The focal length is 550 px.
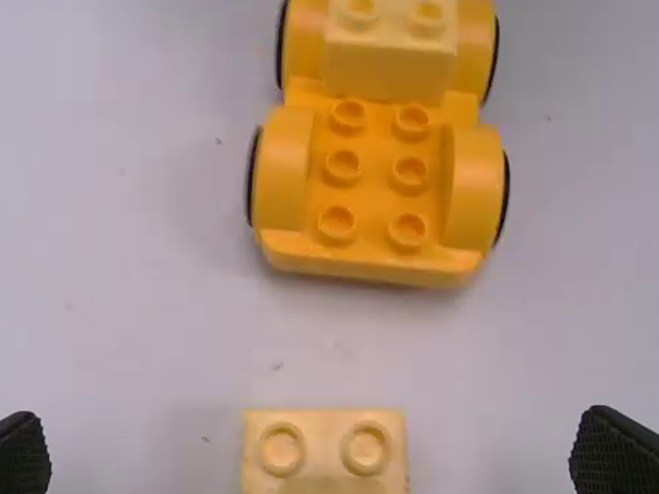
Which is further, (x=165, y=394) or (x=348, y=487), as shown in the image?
(x=165, y=394)

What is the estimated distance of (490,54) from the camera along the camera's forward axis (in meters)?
0.14

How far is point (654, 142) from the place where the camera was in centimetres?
16.9

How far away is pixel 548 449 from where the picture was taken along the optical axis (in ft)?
0.42

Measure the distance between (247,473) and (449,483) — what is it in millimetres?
47

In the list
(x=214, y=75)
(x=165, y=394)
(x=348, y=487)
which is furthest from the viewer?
(x=214, y=75)

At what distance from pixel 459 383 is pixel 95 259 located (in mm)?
99

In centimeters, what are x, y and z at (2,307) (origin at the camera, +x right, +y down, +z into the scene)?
(-8.4, 1.5, 13.7)

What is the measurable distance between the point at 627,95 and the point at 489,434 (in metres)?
0.12

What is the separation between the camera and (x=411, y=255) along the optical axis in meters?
0.12

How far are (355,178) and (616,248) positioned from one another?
0.08 m

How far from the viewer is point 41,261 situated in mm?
143

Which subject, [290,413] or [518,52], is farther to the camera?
[518,52]

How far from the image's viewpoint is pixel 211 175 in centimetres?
15.8

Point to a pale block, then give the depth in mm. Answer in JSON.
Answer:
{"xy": [390, 28], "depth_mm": 133}

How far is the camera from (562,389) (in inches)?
5.26

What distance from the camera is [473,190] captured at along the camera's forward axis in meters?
0.12

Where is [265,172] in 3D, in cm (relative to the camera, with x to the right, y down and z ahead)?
(-1.4, -1.7, 12.2)
